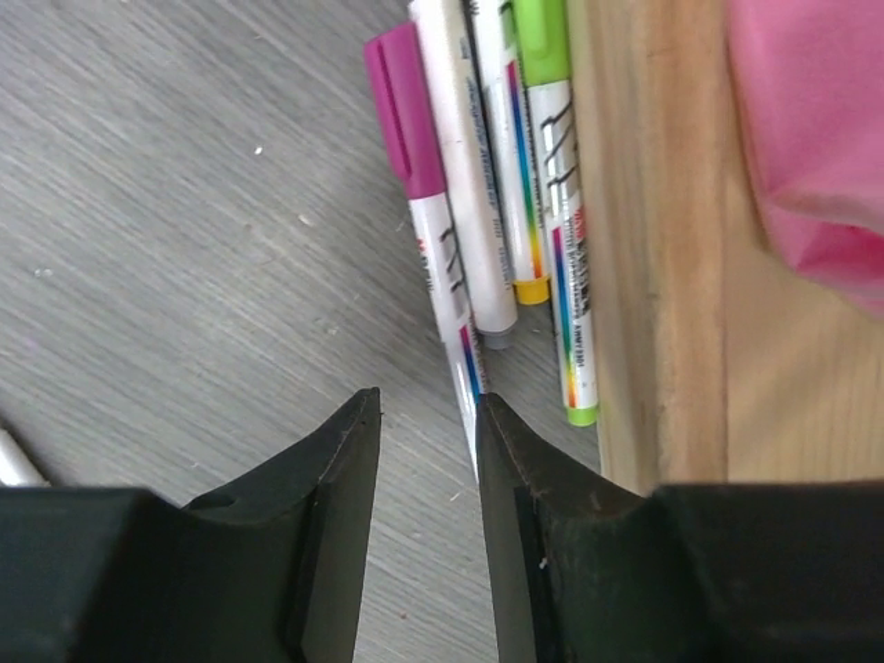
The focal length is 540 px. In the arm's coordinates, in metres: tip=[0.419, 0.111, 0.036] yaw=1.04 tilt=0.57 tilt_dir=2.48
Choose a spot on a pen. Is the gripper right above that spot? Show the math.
Pen: at (560, 165)
Where the gripper would land: (421, 373)
Gap right in the image ≈ 0.034 m
Gap up in the image ≈ 0.062 m
Image right, in the arm's axes = (cos(yaw), sin(yaw)) = (cos(1.04), sin(1.04)) = (0.506, 0.862)
Image up, in the arm's axes = (-sin(yaw), cos(yaw)) = (-0.862, 0.506)
Move = gap right × image right + gap up × image up = 0.034 × (0.506, 0.862) + 0.062 × (-0.862, 0.506) = (-0.036, 0.061) m
New position = tip + move = (0.419, 0.111) + (-0.036, 0.061) = (0.383, 0.172) m
Length of the move = √((-0.036)² + 0.061²) = 0.071 m
Lined up (within 0.02 m)? 0.071 ≥ 0.02, so no
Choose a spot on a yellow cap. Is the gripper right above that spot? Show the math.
Yellow cap: at (532, 293)
Where the gripper would land: (421, 373)
Gap right in the image ≈ 0.030 m
Gap up in the image ≈ 0.027 m
Image right, in the arm's axes = (cos(yaw), sin(yaw)) = (cos(1.04), sin(1.04)) = (0.506, 0.862)
Image up, in the arm's axes = (-sin(yaw), cos(yaw)) = (-0.862, 0.506)
Move = gap right × image right + gap up × image up = 0.030 × (0.506, 0.862) + 0.027 × (-0.862, 0.506) = (-0.008, 0.040) m
New position = tip + move = (0.419, 0.111) + (-0.008, 0.040) = (0.411, 0.151) m
Length of the move = √((-0.008)² + 0.040²) = 0.041 m
Lined up (within 0.02 m)? 0.041 ≥ 0.02, so no
